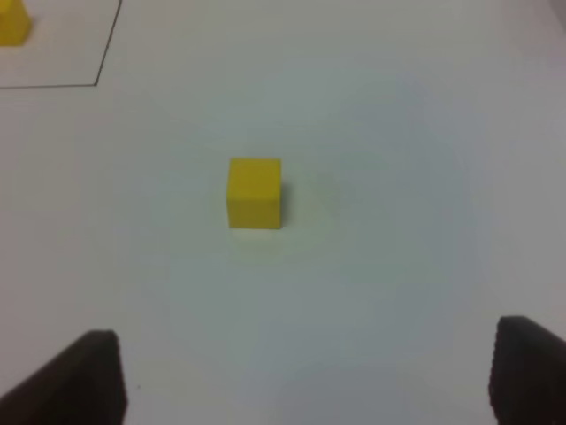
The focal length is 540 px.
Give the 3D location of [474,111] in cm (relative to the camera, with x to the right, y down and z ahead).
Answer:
(17.4, -9.4, 49.9)

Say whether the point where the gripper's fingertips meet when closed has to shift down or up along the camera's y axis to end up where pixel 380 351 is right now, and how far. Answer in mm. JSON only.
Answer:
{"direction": "down", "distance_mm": 61}

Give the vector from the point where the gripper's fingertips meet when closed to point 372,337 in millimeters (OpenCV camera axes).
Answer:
(56, 53, 241)

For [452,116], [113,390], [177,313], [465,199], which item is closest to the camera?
[113,390]

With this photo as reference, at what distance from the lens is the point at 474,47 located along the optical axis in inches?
21.99

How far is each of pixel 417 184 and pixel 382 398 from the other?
182mm

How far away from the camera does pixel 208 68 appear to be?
532 mm

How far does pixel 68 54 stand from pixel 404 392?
0.444 m

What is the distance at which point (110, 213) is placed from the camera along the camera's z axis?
0.421m

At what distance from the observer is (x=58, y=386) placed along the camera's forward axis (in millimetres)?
92

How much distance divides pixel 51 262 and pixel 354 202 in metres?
0.232

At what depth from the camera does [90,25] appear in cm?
57.1

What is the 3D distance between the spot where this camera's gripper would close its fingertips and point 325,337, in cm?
24.8

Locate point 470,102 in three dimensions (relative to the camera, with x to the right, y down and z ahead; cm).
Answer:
(17.4, -10.4, 50.7)

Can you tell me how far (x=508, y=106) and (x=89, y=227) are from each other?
38.2cm

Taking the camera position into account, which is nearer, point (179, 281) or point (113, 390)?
point (113, 390)

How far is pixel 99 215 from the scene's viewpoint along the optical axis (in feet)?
1.376

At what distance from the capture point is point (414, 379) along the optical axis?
13.58 inches

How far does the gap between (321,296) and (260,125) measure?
0.179 meters

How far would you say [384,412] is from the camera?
33.2 centimetres

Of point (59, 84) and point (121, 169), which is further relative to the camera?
point (59, 84)

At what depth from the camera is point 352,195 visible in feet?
1.433

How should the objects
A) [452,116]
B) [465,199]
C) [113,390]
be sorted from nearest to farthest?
[113,390] < [465,199] < [452,116]

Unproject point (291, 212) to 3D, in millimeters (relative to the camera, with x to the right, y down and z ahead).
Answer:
(5, 0, 424)

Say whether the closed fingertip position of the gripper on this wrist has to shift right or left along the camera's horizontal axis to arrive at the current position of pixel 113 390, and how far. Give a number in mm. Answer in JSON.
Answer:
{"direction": "left", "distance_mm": 38}

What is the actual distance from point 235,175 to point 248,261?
2.52 inches

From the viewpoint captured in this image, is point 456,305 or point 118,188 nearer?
point 456,305
